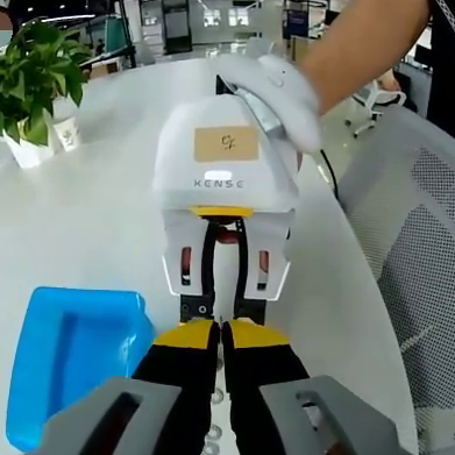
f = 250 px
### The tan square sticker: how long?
It's 24 mm long.

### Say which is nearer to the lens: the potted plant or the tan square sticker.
It looks like the tan square sticker is nearer.

